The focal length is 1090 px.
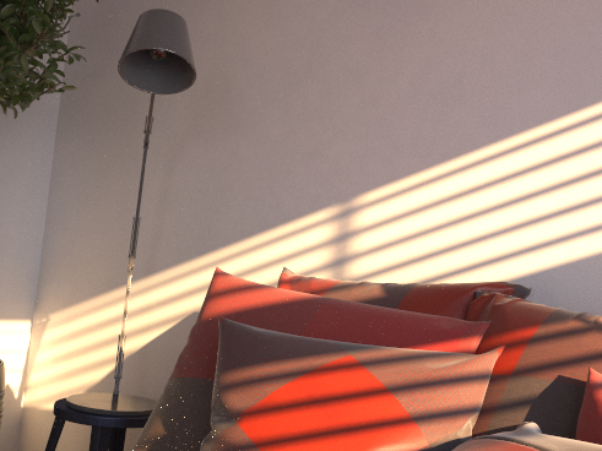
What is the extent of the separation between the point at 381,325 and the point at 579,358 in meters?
0.46

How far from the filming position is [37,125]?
4.14m

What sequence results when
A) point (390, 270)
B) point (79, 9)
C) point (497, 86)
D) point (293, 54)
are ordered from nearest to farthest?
1. point (497, 86)
2. point (390, 270)
3. point (293, 54)
4. point (79, 9)

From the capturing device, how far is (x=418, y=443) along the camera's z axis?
2.06 metres

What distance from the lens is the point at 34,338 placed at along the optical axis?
4.19 metres

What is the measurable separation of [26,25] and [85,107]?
2.20 feet

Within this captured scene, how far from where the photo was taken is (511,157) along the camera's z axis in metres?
2.75

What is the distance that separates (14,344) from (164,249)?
0.84 m

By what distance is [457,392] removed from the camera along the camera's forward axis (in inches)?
84.7

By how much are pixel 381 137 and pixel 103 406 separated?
3.76 ft

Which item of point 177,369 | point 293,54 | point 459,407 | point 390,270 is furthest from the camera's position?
point 293,54

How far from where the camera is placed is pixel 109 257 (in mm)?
3909

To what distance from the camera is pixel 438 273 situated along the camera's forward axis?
9.48ft

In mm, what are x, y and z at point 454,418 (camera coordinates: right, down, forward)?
(300, 379, 2111)

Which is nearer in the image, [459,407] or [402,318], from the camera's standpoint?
[459,407]

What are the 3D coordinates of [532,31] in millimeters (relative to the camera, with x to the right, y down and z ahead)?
(593, -499, 2737)

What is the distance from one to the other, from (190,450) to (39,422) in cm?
194

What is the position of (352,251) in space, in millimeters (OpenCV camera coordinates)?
(148, 76, 3113)

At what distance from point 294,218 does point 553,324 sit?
3.79 feet

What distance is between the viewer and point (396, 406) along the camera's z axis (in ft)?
6.91

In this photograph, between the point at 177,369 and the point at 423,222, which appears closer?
the point at 177,369

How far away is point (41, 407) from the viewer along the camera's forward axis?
4129 millimetres

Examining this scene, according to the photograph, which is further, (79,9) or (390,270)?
(79,9)
